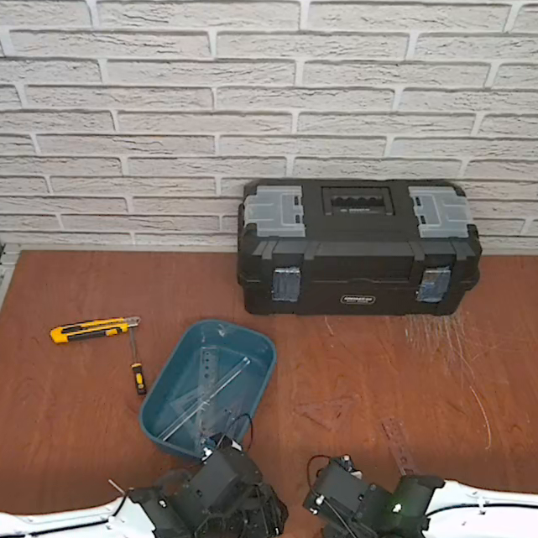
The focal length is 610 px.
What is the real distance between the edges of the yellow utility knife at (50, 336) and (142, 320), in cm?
16.5
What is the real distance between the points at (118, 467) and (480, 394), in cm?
60.7
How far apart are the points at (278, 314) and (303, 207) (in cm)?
20.2
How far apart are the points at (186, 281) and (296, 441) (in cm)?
40.0
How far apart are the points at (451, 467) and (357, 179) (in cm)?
53.7
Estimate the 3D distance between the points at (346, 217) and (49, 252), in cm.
60.8
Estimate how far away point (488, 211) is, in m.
1.192
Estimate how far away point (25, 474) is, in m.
0.930
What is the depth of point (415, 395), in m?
1.024
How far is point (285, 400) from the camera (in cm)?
101.9
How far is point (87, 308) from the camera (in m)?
1.145
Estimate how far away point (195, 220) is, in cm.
121.5
